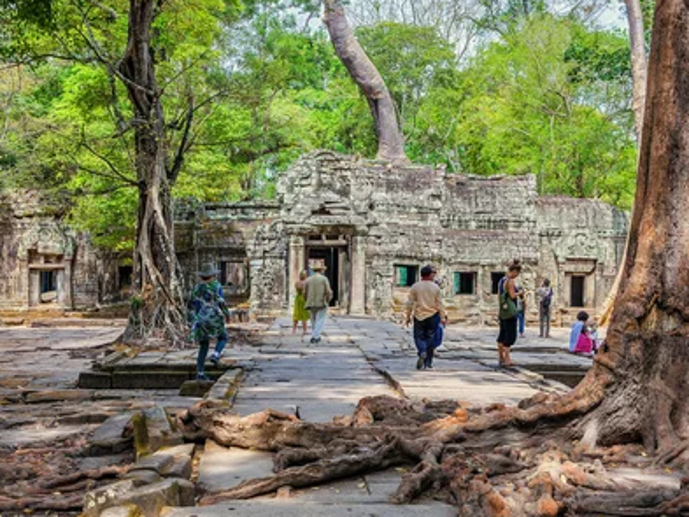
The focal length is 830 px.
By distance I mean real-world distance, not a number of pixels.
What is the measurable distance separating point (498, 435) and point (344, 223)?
797 inches

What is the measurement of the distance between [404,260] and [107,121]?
31.5 ft

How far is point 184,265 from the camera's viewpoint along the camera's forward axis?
91.5ft

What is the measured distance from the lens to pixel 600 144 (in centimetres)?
3113

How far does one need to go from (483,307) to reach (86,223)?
12.6 m

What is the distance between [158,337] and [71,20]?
16.6ft

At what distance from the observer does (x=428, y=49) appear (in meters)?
34.7

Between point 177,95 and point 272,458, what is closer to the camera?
point 272,458

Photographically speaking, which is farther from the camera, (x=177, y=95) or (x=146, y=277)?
(x=177, y=95)

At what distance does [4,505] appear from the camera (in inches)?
171

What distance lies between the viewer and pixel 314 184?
82.7ft

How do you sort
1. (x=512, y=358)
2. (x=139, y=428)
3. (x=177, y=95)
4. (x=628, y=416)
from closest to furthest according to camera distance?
(x=628, y=416)
(x=139, y=428)
(x=512, y=358)
(x=177, y=95)

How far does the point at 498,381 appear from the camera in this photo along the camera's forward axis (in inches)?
369

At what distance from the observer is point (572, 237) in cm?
2820

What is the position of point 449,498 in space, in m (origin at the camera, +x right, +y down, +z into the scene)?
(0.52, 1.19, 4.13)

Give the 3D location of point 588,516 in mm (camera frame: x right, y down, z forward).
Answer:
(1128, 1192, 3829)

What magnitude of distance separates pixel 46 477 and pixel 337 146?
3198 cm

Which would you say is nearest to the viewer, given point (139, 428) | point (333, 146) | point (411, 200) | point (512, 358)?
point (139, 428)

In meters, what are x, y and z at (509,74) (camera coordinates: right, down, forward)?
(6.59, -7.36, 32.86)

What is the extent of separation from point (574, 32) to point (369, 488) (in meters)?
30.3

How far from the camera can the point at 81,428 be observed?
7453 millimetres

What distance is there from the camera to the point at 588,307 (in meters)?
28.7
